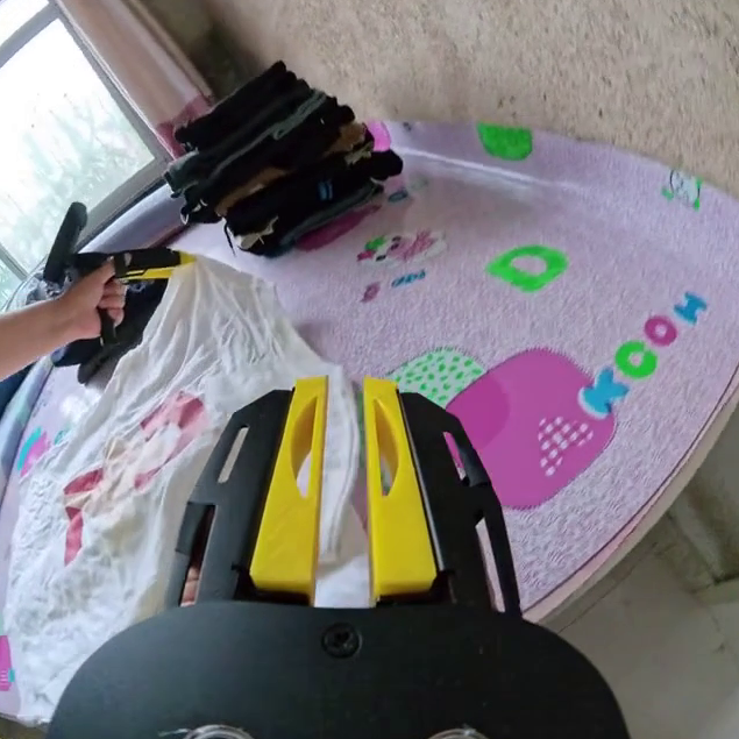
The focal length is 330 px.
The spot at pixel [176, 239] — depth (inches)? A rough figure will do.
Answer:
About 51 in
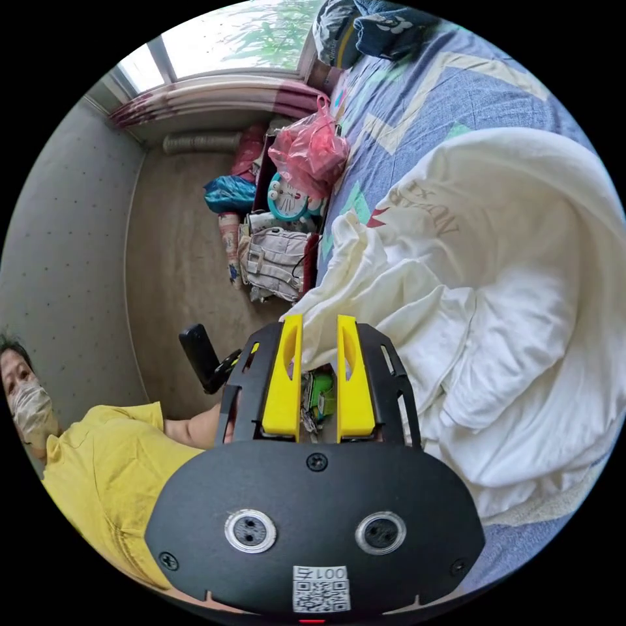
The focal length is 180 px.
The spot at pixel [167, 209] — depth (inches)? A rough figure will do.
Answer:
About 61 in
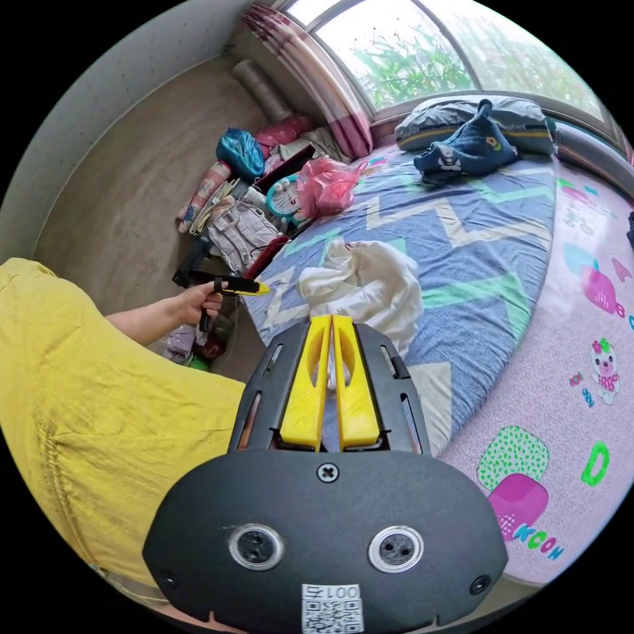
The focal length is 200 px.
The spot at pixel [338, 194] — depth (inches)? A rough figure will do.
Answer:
About 32 in
